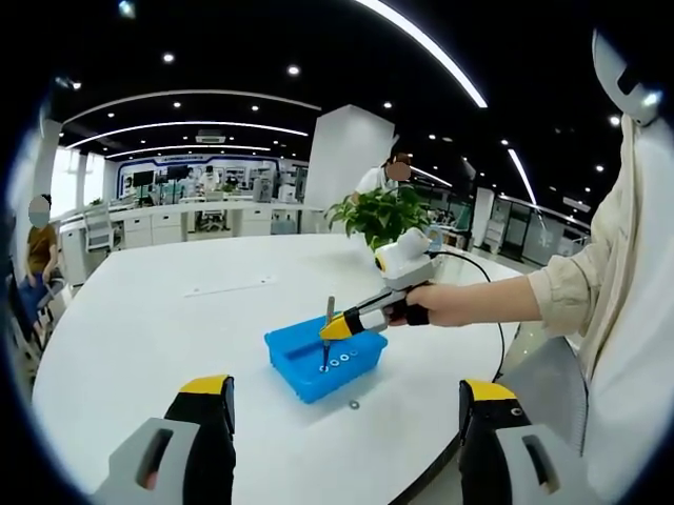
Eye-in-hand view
the point at <235, 363> compared to the point at <220, 260>, nearer: The point at <235, 363>
sensor-to-point at <295, 297> distance: 1.8 feet
farther of the point at <323, 229> and the point at <537, 244>: The point at <537, 244>
the point at <258, 149> z distance from camera: 15.8 feet
the point at <481, 202> depth from viewpoint: 15.3 feet
